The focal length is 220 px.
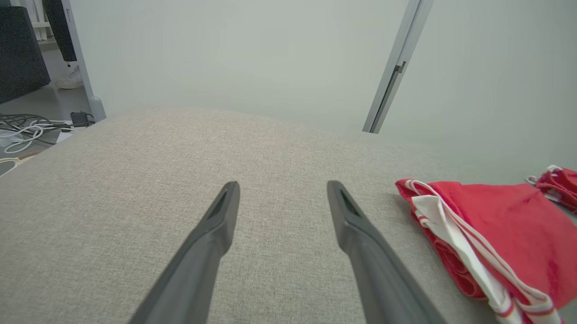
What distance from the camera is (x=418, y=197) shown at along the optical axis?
0.226m

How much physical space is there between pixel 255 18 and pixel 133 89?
424 mm

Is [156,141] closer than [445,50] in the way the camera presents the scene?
Yes

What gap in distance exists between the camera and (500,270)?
16.5cm

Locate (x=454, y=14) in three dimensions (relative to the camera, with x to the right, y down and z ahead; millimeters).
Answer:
(393, -335, 500)

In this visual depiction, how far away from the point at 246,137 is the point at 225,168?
88 millimetres

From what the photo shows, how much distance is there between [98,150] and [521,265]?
0.471m

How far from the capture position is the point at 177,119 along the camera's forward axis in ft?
1.249

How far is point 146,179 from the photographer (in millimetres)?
251

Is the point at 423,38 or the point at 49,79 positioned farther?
the point at 49,79

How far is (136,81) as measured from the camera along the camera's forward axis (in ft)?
2.075

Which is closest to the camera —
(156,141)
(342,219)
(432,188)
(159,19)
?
(342,219)

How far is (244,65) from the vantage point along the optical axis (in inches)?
22.87

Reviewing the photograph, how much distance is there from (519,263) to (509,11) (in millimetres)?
626

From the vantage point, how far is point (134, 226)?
0.202 m

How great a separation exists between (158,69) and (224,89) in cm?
18.7

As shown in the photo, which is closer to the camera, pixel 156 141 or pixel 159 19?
pixel 156 141

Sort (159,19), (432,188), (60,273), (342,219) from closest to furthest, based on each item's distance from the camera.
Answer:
(342,219) → (60,273) → (432,188) → (159,19)

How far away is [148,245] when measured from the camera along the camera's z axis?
0.623 ft

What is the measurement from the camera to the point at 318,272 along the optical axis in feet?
0.623

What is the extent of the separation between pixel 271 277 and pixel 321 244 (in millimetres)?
56

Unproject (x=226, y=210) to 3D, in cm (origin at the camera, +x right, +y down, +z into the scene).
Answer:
(-2.4, 2.1, 8.7)

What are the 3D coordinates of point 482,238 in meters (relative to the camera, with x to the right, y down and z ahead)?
(0.168, 0.071, 0.184)
